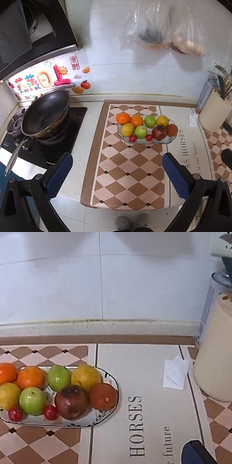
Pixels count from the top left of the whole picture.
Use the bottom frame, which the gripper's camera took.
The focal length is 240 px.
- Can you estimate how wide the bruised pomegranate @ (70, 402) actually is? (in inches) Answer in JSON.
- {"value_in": 2.5}
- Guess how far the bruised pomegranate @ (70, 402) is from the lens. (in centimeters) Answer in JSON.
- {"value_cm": 43.3}
